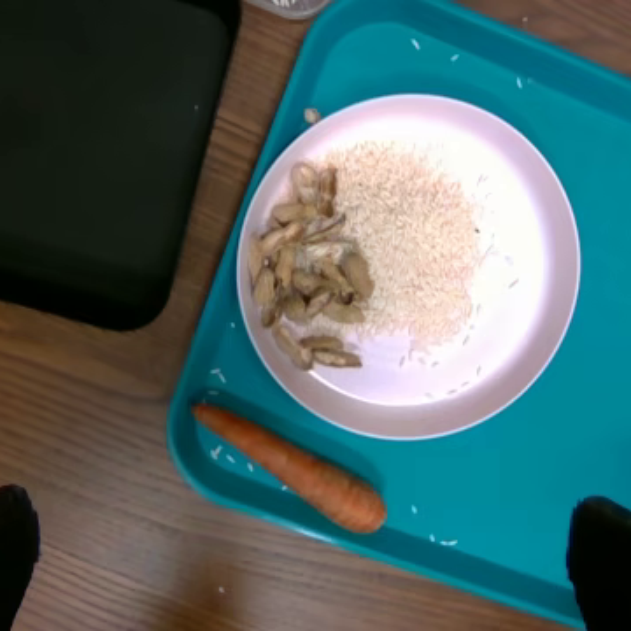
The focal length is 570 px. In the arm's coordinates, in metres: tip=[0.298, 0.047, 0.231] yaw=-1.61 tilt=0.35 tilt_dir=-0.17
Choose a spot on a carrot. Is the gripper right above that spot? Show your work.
Carrot: pixel (340, 496)
Where the gripper would land: (284, 333)
Offset right in the picture ≈ 0.032 m
Offset up in the picture ≈ -0.091 m
Picture right, in the arm's axes = (cos(yaw), sin(yaw)) = (cos(-1.61), sin(-1.61)) = (-0.039, -0.999)
Picture up, in the arm's axes = (-sin(yaw), cos(yaw)) = (0.999, -0.039)
Move = offset right × picture right + offset up × picture up = 0.032 × (-0.039, -0.999) + (-0.091) × (0.999, -0.039) = (-0.092, -0.028) m
Goal = tip + move = (0.298, 0.047) + (-0.092, -0.028) = (0.206, 0.019) m
Length of the move = √((-0.092)² + (-0.028)²) = 0.096 m
Lined up (within 0.02 m)? 0.096 ≥ 0.02, so no
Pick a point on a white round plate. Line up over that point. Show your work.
White round plate: pixel (421, 393)
Where the gripper would land: (284, 333)
Offset right in the picture ≈ 0.081 m
Offset up in the picture ≈ -0.037 m
Picture right, in the arm's axes = (cos(yaw), sin(yaw)) = (cos(-1.61), sin(-1.61)) = (-0.039, -0.999)
Picture up, in the arm's axes = (-sin(yaw), cos(yaw)) = (0.999, -0.039)
Move = offset right × picture right + offset up × picture up = 0.081 × (-0.039, -0.999) + (-0.037) × (0.999, -0.039) = (-0.040, -0.079) m
Goal = tip + move = (0.298, 0.047) + (-0.040, -0.079) = (0.258, -0.032) m
Length of the move = √((-0.040)² + (-0.079)²) = 0.089 m
Lined up before the move (within 0.02 m)? 0.089 ≥ 0.02, so no
